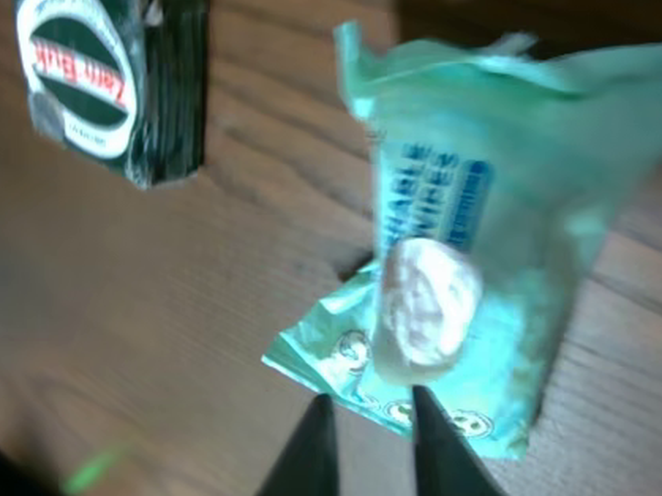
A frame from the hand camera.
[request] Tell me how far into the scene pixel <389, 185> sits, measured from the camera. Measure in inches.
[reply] It's roughly 4.1 inches from the lens.
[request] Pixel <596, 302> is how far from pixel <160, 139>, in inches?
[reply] Straight line: 5.4 inches.
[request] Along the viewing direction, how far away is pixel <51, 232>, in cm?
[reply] Approximately 26.9 centimeters.
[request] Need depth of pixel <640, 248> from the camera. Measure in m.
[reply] The camera is 0.118 meters from pixel <640, 248>.
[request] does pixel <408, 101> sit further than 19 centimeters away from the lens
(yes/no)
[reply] no
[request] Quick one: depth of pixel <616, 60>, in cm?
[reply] It's about 9.8 centimeters away.
